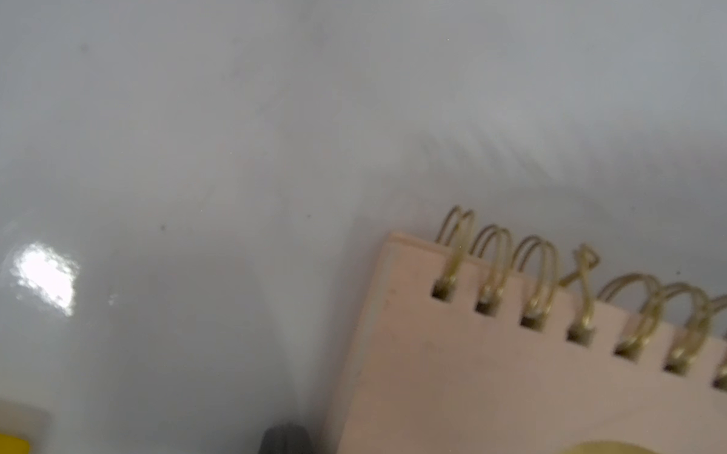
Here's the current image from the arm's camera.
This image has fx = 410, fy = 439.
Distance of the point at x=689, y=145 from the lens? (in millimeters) approx. 111 mm
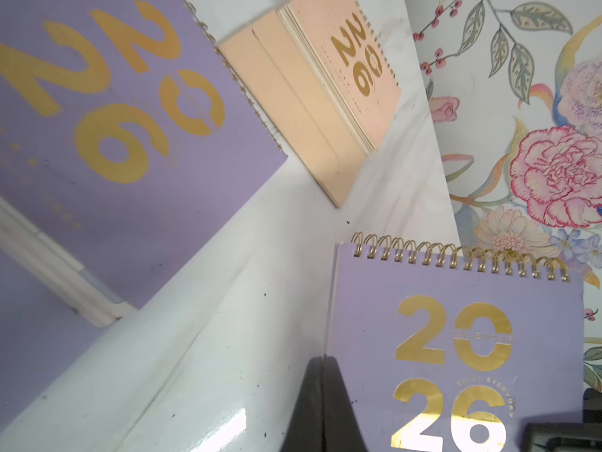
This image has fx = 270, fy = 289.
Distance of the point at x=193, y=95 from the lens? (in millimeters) approx. 161 mm
